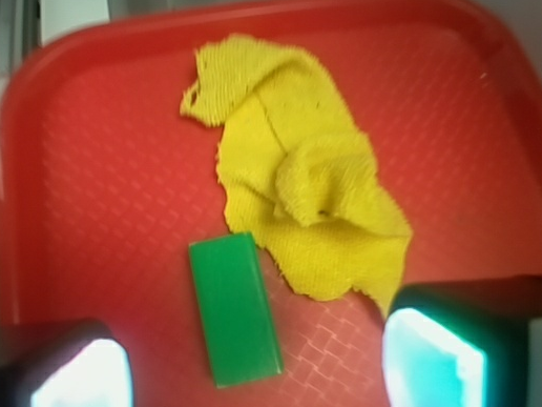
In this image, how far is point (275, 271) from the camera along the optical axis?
161mm

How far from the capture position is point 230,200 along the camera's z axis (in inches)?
6.55

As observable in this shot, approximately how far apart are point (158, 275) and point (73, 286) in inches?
1.55

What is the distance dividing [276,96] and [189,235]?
0.268 ft

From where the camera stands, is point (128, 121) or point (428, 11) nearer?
point (128, 121)

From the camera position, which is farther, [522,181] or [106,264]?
[522,181]

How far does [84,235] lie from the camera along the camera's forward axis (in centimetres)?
15.9

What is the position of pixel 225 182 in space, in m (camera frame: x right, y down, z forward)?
(-0.022, -0.010, 0.166)

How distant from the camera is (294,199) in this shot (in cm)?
13.7

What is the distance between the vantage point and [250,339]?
13.8cm

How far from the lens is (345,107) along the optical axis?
17.4 cm

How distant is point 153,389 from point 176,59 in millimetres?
168

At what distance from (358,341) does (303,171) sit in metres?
0.080

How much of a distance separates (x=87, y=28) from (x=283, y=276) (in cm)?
16.7

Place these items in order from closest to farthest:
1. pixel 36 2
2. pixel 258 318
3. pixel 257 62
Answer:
1. pixel 258 318
2. pixel 257 62
3. pixel 36 2

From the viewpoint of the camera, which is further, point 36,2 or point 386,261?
point 36,2

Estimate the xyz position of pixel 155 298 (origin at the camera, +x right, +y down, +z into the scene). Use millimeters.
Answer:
(-52, 43, 153)

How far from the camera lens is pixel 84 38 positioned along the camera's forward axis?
0.179 metres

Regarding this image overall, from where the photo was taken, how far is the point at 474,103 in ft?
0.659

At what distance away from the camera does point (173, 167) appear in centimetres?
17.3

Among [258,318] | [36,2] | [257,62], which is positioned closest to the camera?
[258,318]

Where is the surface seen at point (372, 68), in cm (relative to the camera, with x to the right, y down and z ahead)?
(5.8, -7.7, 20.1)

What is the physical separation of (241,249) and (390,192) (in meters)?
0.083
